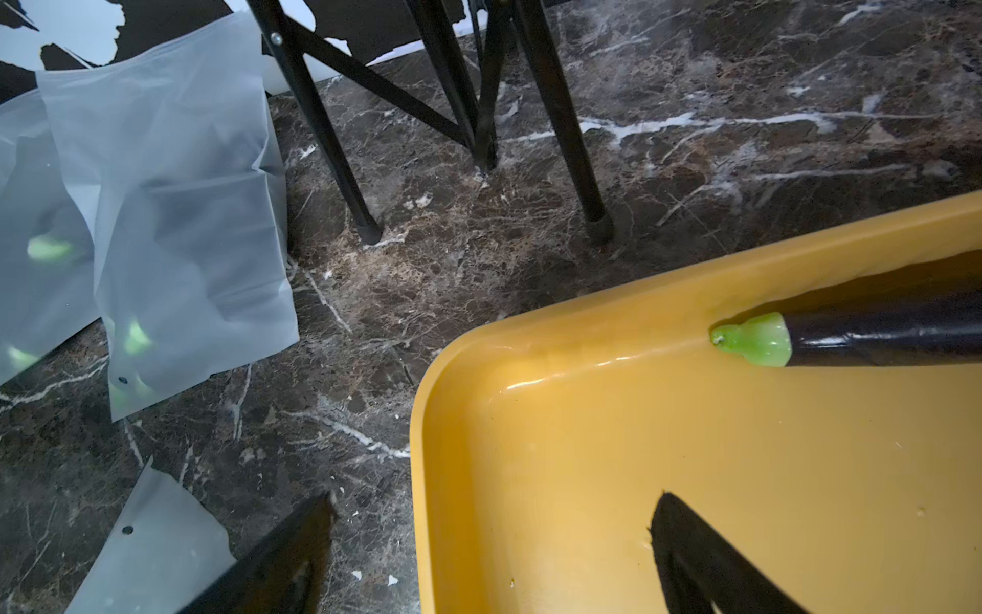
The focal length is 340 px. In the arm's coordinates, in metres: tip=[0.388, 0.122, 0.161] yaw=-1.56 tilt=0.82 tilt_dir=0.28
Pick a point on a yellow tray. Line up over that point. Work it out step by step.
Yellow tray: at (584, 406)
Spot straight below the gripper: (547, 470)
Gap right in the picture ~ 0.026 m
Gap up in the picture ~ 0.038 m
Picture right, in the arm's axes = (cos(yaw), sin(yaw)) = (cos(-1.56), sin(-1.56)) = (0.011, -1.000)
Picture up, in the arm's axes = (-sin(yaw), cos(yaw)) = (1.000, 0.011)
Move = gap right * picture right + gap up * picture up = 0.026 * (0.011, -1.000) + 0.038 * (1.000, 0.011) = (0.038, -0.026) m
Target = tip + move = (0.388, 0.122) + (0.038, -0.026) = (0.426, 0.096) m
Length of the move = sqrt(0.038**2 + (-0.026)**2) = 0.046 m
Lined up to begin with (within 0.02 m)? 0.046 >= 0.02, so no
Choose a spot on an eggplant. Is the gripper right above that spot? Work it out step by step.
Eggplant: at (820, 333)
Spot straight below the gripper: (547, 470)
Gap right in the picture ~ 0.150 m
Gap up in the picture ~ 0.068 m
Picture right, in the arm's axes = (cos(yaw), sin(yaw)) = (cos(-1.56), sin(-1.56)) = (0.011, -1.000)
Picture up, in the arm's axes = (-sin(yaw), cos(yaw)) = (1.000, 0.011)
Move = gap right * picture right + gap up * picture up = 0.150 * (0.011, -1.000) + 0.068 * (1.000, 0.011) = (0.070, -0.149) m
Target = tip + move = (0.388, 0.122) + (0.070, -0.149) = (0.458, -0.027) m
Length of the move = sqrt(0.070**2 + (-0.149)**2) = 0.165 m
Lined up (within 0.02 m)? 0.165 >= 0.02, so no
